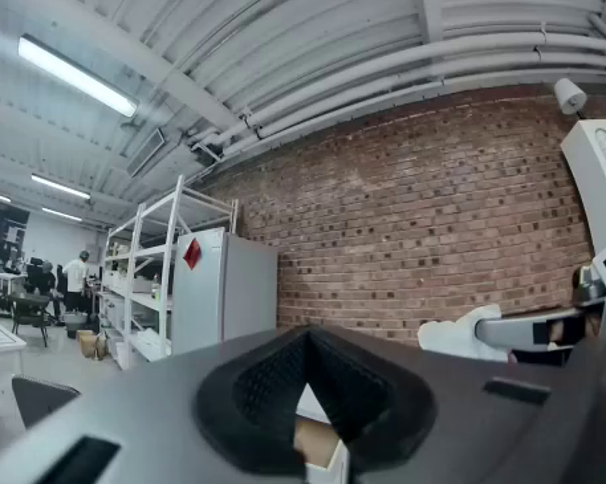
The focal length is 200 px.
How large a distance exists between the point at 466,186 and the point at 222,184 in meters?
2.302

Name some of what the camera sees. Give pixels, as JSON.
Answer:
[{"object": "drawer", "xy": [318, 446]}]

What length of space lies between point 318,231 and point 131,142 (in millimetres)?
2725

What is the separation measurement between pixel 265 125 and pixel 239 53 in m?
0.648

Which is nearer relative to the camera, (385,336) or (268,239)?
(385,336)

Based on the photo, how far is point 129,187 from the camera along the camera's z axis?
294.7 centimetres

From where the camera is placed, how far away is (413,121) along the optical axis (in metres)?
1.222

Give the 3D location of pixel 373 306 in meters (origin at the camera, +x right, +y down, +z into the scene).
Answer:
(0.428, 0.402, 1.165)

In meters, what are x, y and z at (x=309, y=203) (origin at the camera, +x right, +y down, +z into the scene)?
(0.052, -0.299, 1.532)

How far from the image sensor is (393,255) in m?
1.165

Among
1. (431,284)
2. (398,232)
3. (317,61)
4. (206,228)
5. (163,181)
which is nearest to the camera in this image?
(431,284)

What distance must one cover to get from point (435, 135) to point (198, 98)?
77.74 inches

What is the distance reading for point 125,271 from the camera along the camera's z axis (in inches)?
79.58

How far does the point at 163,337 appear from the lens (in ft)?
3.756

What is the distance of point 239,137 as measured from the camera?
69.58 inches

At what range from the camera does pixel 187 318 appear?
1.081 meters

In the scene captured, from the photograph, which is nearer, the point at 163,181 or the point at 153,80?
the point at 153,80

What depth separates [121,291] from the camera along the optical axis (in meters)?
1.768
